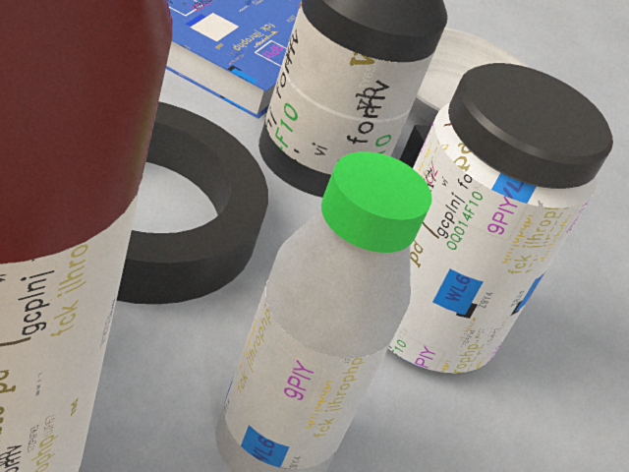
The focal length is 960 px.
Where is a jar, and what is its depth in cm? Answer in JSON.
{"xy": [495, 208], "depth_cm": 34.6}
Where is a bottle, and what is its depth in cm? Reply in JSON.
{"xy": [324, 320], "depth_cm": 28.6}
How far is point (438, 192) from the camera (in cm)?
35.8
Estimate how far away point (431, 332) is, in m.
0.388
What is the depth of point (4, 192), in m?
0.171
